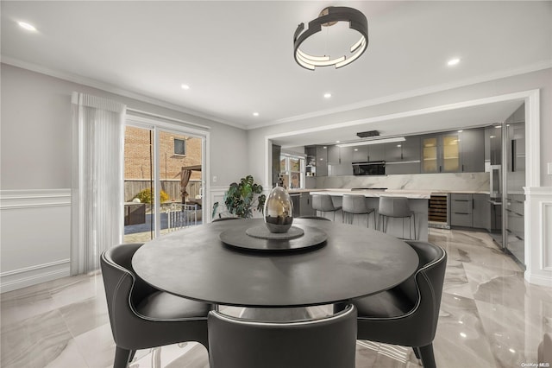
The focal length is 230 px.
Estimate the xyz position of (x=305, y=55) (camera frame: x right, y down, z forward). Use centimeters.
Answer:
(25, -109, 196)

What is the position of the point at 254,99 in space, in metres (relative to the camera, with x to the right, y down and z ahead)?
(-0.34, -1.37, 3.76)

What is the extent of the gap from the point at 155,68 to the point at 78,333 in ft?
8.77

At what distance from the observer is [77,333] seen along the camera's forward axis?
5.81ft

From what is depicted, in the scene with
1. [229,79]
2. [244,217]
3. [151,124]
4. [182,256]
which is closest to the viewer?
[182,256]

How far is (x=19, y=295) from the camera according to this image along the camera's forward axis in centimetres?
236

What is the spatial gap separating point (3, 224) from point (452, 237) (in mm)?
6686

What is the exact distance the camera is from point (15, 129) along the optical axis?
252cm

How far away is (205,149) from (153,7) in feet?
9.71

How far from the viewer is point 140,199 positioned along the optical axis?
372cm

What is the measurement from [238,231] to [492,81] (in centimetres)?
368

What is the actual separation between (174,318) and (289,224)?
0.78m

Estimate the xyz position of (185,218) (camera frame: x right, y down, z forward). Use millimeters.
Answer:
(-1721, 661, 4367)

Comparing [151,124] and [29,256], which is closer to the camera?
[29,256]

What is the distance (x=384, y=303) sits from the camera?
1.20m

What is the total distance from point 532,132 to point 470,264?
1.77 m

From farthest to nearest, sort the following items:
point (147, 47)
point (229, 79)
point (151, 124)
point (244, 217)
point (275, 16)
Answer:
1. point (244, 217)
2. point (151, 124)
3. point (229, 79)
4. point (147, 47)
5. point (275, 16)

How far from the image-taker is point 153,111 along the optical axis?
3752 millimetres

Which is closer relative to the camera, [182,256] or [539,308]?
[182,256]

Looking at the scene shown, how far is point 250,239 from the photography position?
135 centimetres

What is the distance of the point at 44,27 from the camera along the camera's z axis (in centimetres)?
200

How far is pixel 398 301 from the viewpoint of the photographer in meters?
1.24

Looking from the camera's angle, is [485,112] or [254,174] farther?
[254,174]
